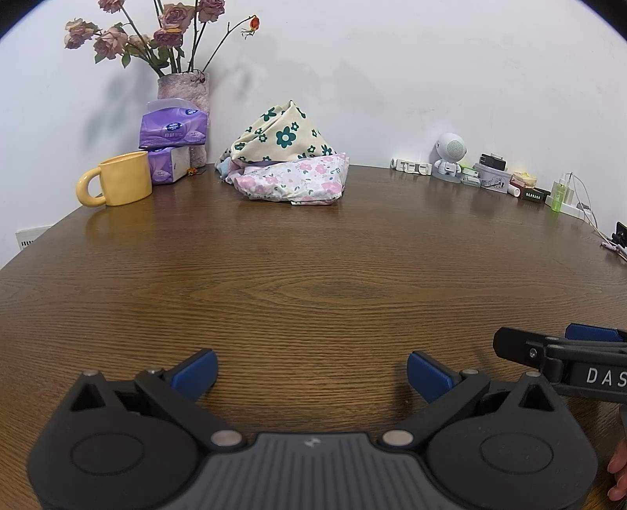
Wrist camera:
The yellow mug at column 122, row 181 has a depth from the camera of 37.4 cm.
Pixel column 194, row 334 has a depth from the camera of 18.0 cm.
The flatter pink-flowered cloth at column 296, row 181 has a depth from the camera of 38.4 cm.
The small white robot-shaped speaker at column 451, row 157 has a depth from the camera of 66.6 cm.
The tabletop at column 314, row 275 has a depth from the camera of 24.9 cm.
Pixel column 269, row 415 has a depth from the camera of 13.7 cm.
